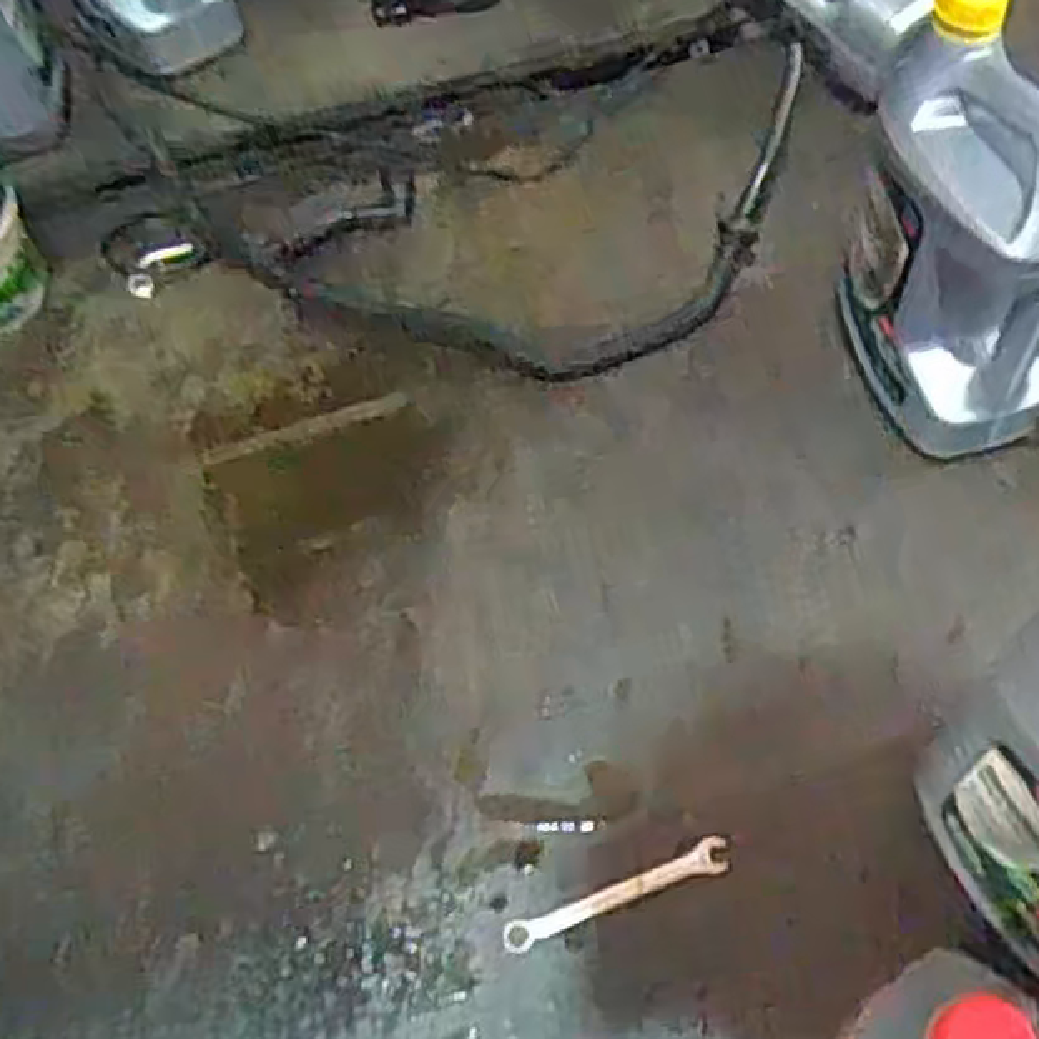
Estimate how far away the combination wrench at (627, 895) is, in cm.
75.5
